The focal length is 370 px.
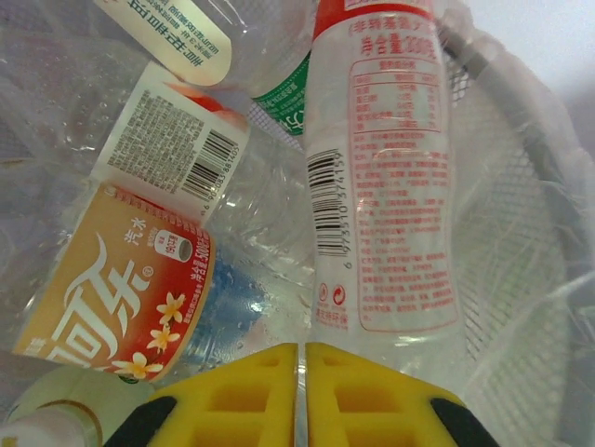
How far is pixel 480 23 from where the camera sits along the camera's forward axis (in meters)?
0.30

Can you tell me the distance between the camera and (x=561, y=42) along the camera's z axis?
29.8 centimetres

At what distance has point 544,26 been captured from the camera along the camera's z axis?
0.960ft

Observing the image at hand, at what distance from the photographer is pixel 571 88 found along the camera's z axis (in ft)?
1.07

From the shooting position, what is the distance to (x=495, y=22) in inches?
11.73

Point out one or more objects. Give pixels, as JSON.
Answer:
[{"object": "clear plastic bottles", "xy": [381, 168]}]

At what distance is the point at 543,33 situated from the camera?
0.972 feet
